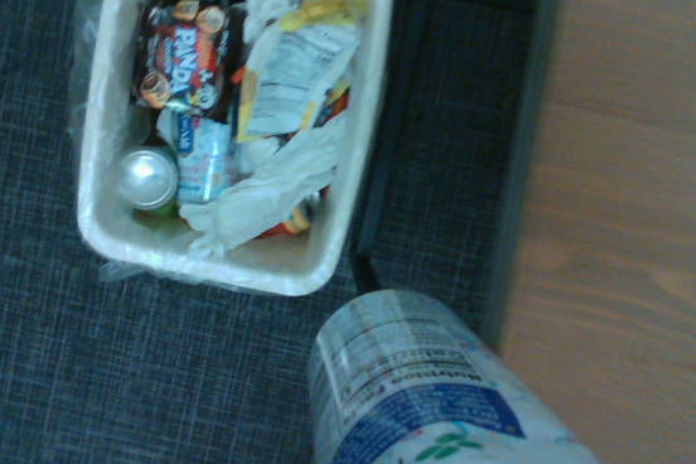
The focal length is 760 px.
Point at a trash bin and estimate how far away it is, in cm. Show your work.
Location: (280, 265)
Edges: (92, 63), (378, 109)
Apparent span = √((378 − 92)² + (109 − 63)²) = 290 px
Real span ≈ 22.5 cm
Depth = focal length × real span ÷ apparent span = 760 × 22.5 ÷ 290 = 59.0 cm
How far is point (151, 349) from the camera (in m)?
1.021
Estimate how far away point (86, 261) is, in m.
1.015
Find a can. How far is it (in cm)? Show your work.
Location: (148, 170)
Edges: (148, 148), (148, 209)
Apparent span = 209 − 148 = 61 px
Real span ≈ 5.3 cm
Depth = focal length × real span ÷ apparent span = 760 × 5.3 ÷ 61 = 66.0 cm
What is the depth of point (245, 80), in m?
0.649
